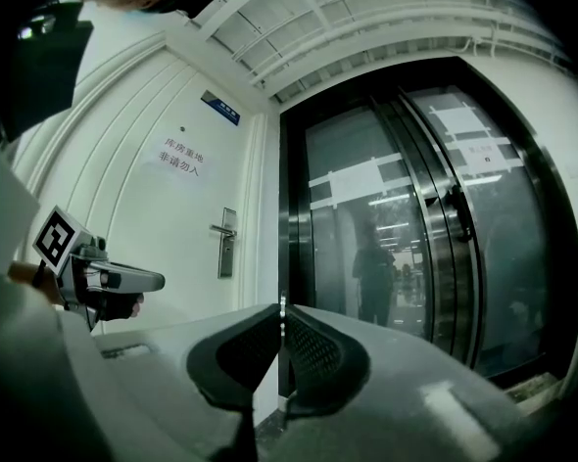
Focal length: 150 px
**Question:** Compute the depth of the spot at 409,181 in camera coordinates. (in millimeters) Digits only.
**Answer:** 660

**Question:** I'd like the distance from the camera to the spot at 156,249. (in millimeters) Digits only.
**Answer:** 398

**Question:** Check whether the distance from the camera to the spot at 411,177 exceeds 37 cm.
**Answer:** Yes.

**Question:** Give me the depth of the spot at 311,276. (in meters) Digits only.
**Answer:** 0.885

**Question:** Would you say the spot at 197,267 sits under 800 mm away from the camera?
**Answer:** Yes.

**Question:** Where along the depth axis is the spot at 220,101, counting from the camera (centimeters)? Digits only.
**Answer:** 66.9

